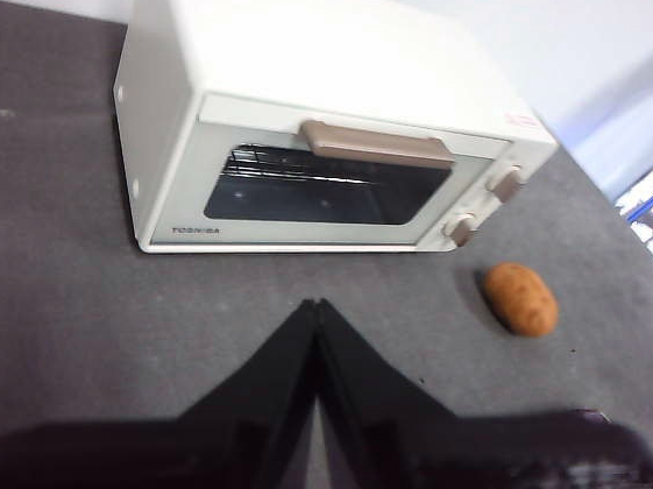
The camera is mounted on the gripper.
Prompt: Imagine wiping the image blank with a sideways stroke beginning at the right border. Does the potato vanish ahead of the centre point?
Response: yes

Prompt: Suppose the potato and a cup placed at the exact middle of the image trade positions. Which way does the potato travel, left or right?
Response: left

